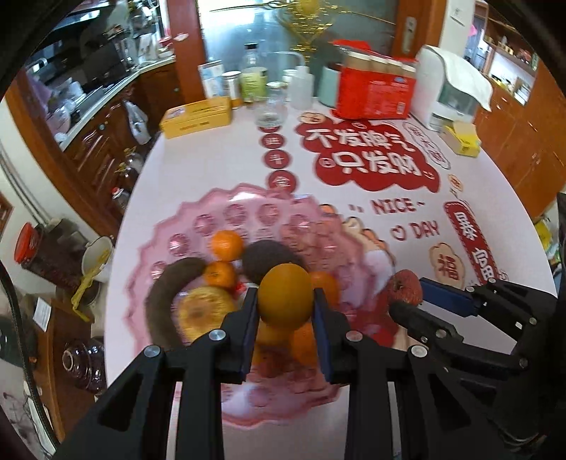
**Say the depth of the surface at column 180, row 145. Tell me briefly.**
About 17.6 inches from the camera.

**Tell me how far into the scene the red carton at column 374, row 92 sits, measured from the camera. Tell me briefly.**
That's 17.2 inches.

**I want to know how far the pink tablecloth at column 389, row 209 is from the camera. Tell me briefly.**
About 13.7 inches from the camera.

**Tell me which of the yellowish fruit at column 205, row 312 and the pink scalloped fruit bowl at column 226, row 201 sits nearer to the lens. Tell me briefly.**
The yellowish fruit, it seems.

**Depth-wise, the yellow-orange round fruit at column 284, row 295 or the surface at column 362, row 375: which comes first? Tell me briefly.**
It's the surface at column 362, row 375.

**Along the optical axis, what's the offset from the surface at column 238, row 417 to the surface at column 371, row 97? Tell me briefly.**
The surface at column 371, row 97 is 12.0 inches farther back.

